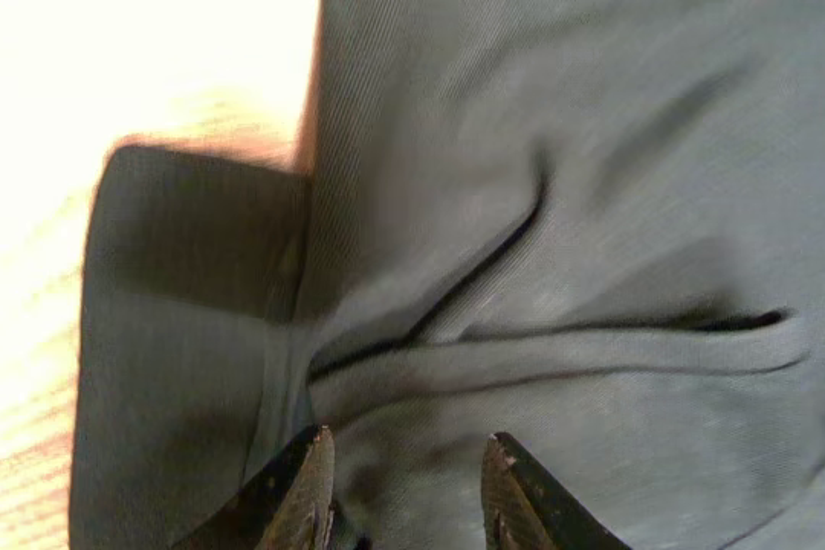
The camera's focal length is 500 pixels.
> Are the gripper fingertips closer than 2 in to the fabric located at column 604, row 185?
No.
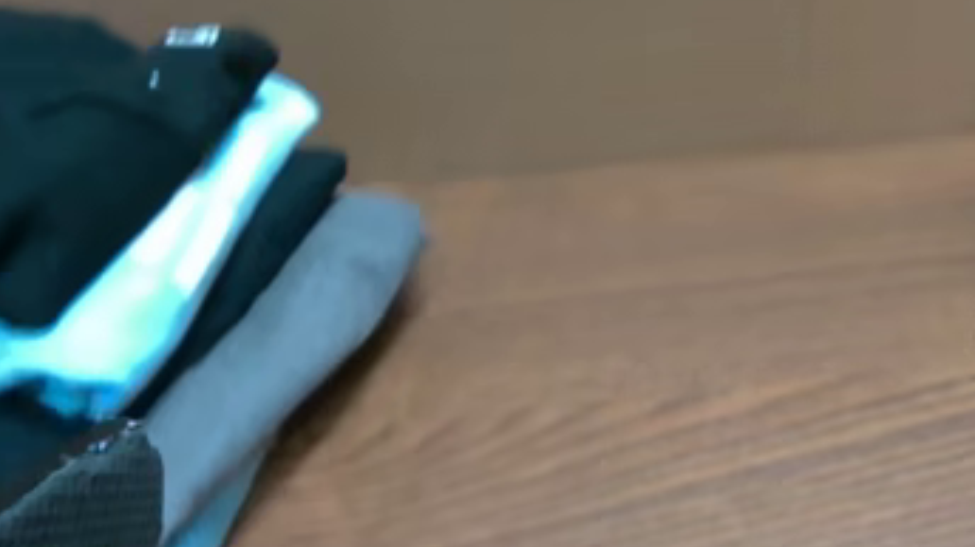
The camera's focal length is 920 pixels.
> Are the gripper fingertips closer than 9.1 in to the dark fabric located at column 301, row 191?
No.
